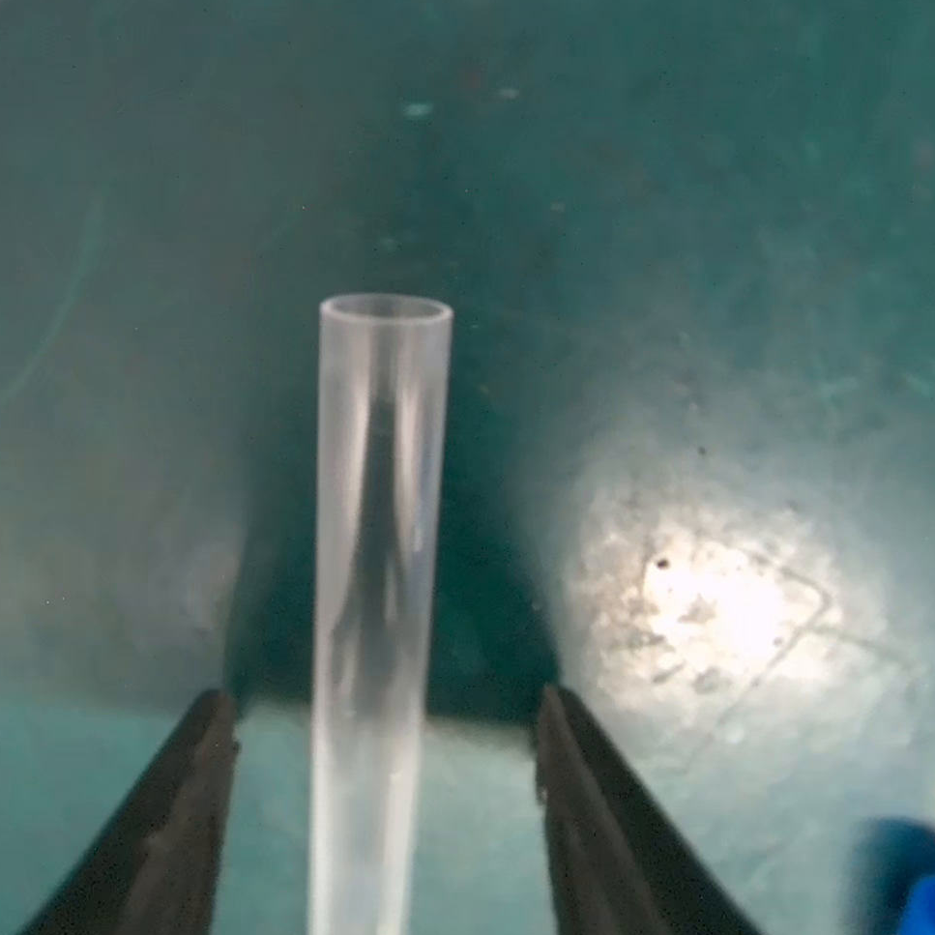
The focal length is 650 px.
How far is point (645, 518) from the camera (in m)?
0.082
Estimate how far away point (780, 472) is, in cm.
7.9
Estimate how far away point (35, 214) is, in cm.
7.8
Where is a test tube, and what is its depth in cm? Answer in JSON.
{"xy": [386, 338], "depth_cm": 7.7}
